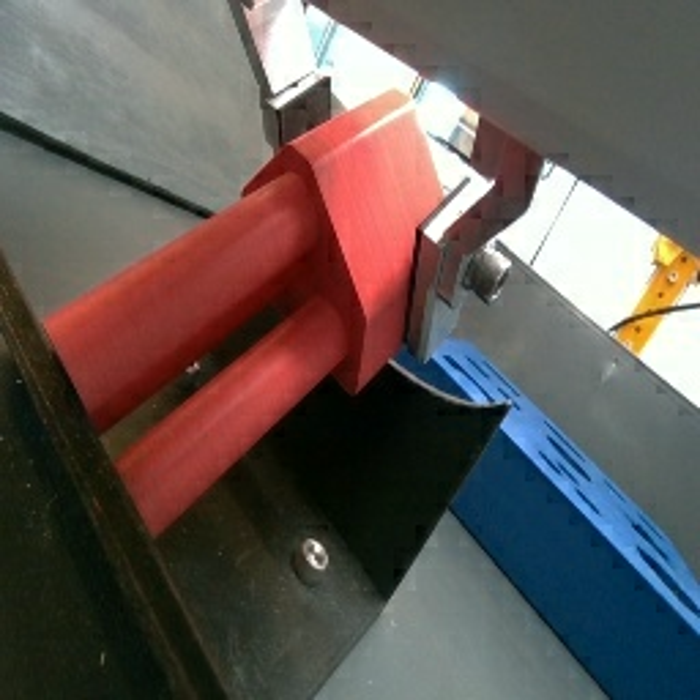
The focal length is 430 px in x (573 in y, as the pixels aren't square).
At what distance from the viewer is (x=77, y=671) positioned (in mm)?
87

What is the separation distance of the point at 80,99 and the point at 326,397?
236 mm

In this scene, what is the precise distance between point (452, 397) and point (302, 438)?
0.198 feet

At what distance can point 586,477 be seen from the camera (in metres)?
0.34

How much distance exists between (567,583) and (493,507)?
48 millimetres

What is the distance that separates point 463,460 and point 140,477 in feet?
0.32

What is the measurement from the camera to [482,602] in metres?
0.21

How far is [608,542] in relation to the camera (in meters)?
0.23

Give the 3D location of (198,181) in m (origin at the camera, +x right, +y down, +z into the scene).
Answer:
(-0.119, -0.105, 0.352)

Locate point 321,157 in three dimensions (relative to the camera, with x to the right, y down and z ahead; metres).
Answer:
(-0.005, -0.034, 0.101)

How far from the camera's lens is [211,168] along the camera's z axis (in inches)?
14.50

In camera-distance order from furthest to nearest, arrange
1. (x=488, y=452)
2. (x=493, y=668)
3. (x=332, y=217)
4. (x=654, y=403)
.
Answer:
(x=654, y=403), (x=488, y=452), (x=493, y=668), (x=332, y=217)

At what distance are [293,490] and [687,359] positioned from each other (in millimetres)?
2374

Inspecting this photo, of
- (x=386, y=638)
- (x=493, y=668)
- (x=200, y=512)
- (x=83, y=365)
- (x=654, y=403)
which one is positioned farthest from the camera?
(x=654, y=403)

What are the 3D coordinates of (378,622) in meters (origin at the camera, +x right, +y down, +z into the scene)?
(0.013, 0.075, 0.155)

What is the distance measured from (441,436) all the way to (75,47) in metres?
0.29

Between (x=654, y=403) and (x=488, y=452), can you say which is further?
(x=654, y=403)

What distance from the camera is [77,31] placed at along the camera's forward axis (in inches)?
10.79

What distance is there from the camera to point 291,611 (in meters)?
0.12

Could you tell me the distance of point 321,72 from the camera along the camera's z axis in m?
0.14

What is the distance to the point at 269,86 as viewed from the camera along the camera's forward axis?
0.13 meters

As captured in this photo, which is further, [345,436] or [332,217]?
[345,436]

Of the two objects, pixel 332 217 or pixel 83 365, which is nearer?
pixel 83 365
